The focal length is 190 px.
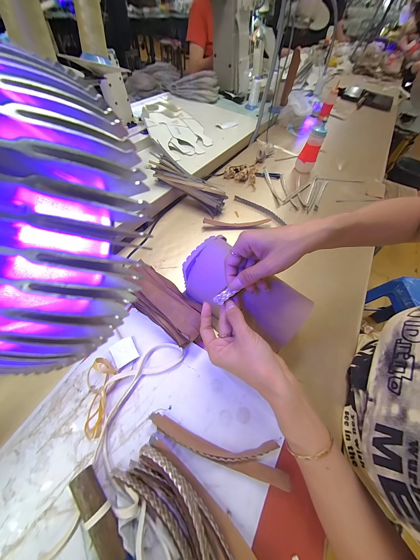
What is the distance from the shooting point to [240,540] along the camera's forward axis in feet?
0.720

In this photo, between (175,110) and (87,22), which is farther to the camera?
(175,110)

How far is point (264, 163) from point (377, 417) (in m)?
0.748

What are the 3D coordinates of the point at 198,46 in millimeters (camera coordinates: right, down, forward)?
(-66, -1309, 1072)

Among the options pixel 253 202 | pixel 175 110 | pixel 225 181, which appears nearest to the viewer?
pixel 253 202

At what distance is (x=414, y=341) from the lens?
7.68 inches

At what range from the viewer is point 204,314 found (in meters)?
0.271

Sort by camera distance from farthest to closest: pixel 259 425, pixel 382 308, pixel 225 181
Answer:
1. pixel 382 308
2. pixel 225 181
3. pixel 259 425

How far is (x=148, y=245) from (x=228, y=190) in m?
0.305

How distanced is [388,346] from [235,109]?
1.208 meters

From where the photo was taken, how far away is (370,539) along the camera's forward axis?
0.559 ft

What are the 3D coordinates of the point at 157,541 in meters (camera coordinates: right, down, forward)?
(-0.058, 0.290, 0.212)

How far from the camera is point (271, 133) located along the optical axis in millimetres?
852

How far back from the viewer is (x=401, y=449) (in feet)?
0.526

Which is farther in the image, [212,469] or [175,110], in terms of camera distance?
[175,110]

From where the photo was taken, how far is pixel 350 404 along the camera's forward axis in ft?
0.982

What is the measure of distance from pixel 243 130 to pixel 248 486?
1092 mm

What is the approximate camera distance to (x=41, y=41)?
278 millimetres

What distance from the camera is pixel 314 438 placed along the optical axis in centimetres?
20.1

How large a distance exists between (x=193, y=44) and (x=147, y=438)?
1.742m

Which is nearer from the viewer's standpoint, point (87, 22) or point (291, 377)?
point (291, 377)

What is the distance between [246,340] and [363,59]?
2.817 m

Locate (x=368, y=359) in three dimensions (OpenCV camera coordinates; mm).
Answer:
(262, 132, 317)
